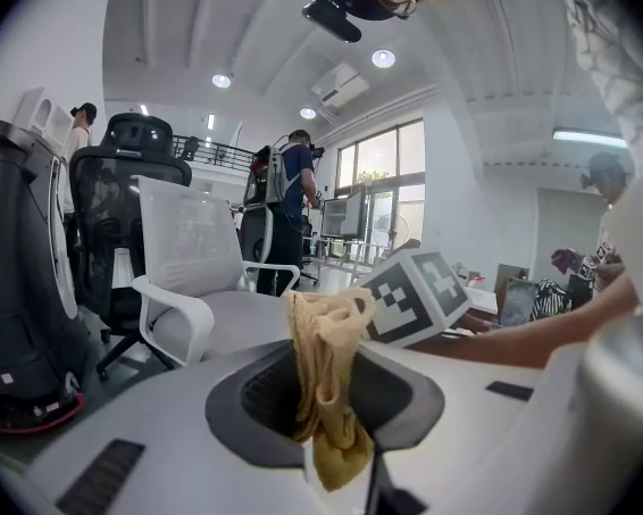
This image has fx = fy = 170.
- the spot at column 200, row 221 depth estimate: 2.0 feet
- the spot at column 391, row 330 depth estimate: 0.4 feet
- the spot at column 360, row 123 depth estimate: 14.6 feet
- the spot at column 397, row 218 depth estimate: 14.4 feet
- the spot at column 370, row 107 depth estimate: 13.0 feet
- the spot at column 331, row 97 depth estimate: 11.8 feet
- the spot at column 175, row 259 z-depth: 1.5 feet
